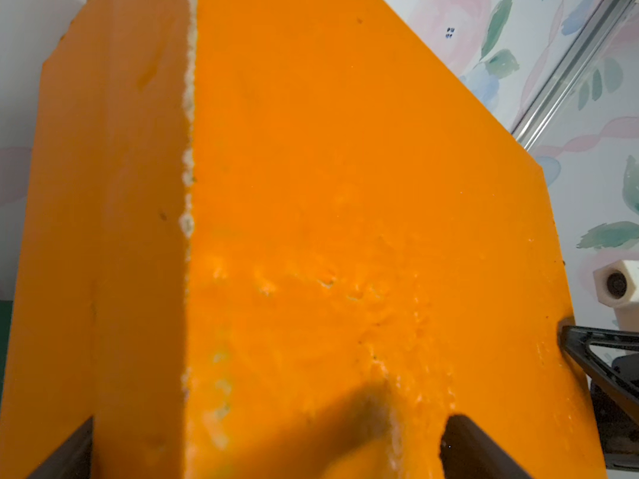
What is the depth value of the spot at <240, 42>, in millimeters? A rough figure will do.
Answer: 74 millimeters
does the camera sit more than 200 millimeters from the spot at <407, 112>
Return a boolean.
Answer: false
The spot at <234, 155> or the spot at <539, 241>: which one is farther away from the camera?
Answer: the spot at <539, 241>
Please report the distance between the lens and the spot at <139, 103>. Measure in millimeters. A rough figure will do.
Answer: 71 millimeters
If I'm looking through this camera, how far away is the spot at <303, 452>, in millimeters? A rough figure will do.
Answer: 72 millimeters
